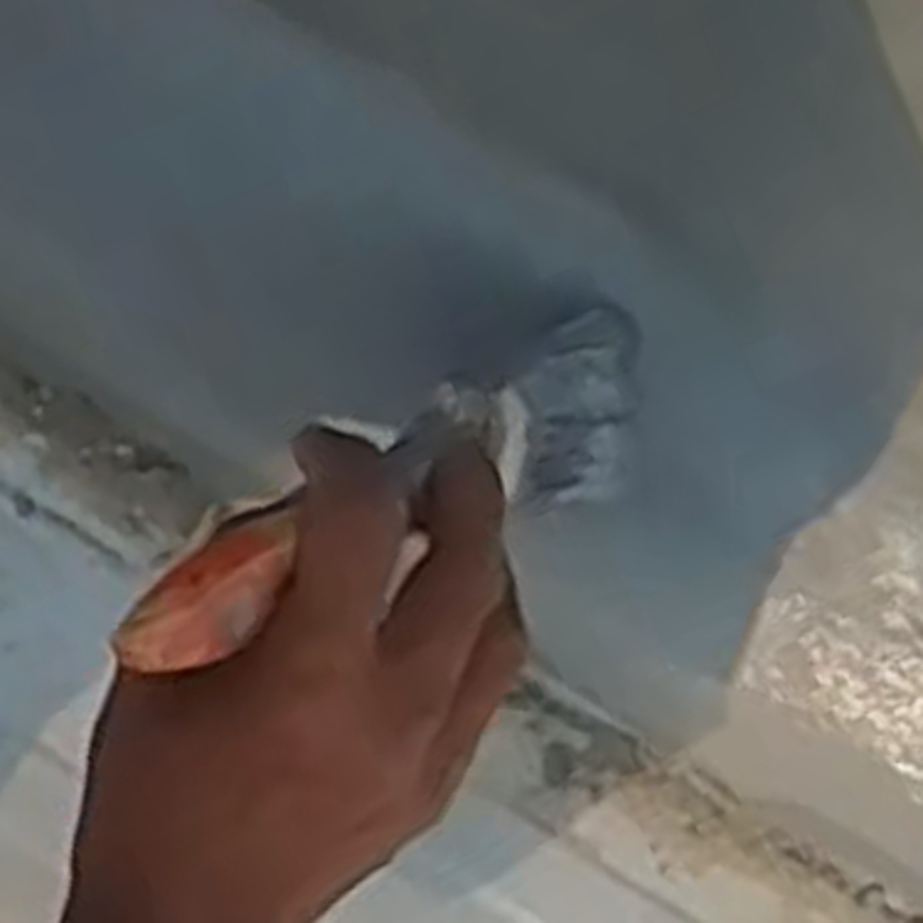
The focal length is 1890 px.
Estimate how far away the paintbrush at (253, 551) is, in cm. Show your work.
Edge pixels: (115, 664), (634, 377)
True size across the view ≈ 14.6 cm
Apparent size = sqrt((634 - 115)^2 + (664 - 377)^2) = 593 px
Distance = focal length * true size / apparent size = 1890 * 14.6 / 593 = 46.5 cm
